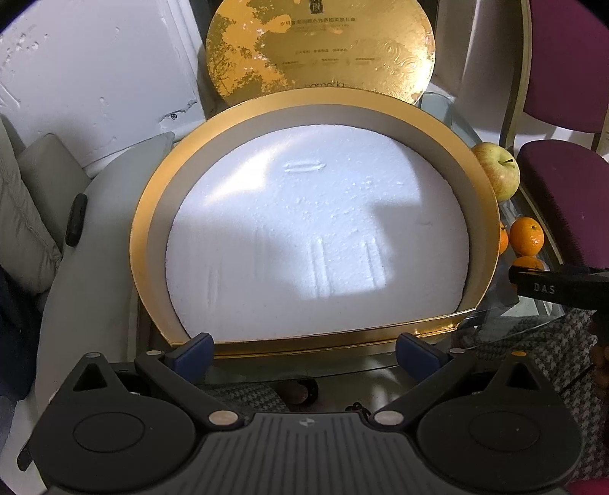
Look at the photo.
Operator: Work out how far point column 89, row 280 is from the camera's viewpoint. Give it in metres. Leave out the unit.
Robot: 0.304
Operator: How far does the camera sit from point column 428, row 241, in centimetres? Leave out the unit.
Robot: 27.1
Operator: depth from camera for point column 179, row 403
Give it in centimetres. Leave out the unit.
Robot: 6.3
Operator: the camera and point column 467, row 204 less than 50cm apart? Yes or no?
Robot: yes
